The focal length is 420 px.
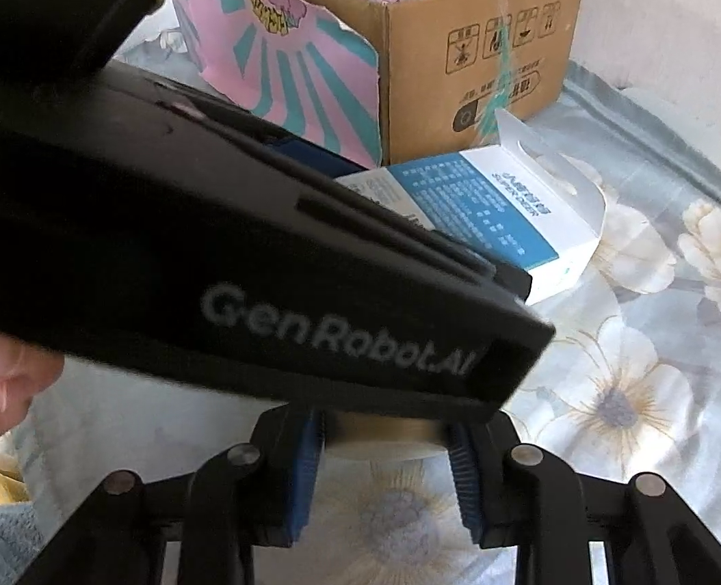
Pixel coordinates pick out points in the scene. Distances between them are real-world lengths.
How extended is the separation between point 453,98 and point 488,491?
165mm

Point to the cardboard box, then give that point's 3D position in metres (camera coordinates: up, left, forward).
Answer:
(476, 55), at (0.107, -0.052, 0.164)

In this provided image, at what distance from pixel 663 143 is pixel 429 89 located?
167 mm

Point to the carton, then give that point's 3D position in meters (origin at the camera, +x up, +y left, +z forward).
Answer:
[489, 212], at (0.027, -0.044, 0.138)

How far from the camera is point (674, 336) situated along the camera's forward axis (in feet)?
0.50

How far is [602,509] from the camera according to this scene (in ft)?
0.20

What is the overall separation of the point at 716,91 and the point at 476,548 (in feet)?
0.87

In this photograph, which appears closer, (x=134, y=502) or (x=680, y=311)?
(x=134, y=502)

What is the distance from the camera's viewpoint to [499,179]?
148mm

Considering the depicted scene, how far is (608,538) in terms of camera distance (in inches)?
2.44

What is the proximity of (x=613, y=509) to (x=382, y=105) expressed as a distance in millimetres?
153

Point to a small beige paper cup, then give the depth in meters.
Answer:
(380, 429), 0.095 meters

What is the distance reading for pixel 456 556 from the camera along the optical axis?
121 millimetres

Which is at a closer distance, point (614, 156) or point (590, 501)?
point (590, 501)

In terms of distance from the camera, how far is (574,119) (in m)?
0.24

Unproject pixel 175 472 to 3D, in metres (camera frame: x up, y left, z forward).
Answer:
(-0.071, 0.072, 0.143)

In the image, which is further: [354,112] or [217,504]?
[354,112]

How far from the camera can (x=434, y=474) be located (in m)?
0.14

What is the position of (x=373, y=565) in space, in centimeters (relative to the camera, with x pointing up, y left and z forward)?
(-9.4, -0.4, 12.2)

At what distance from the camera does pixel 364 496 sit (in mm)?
136
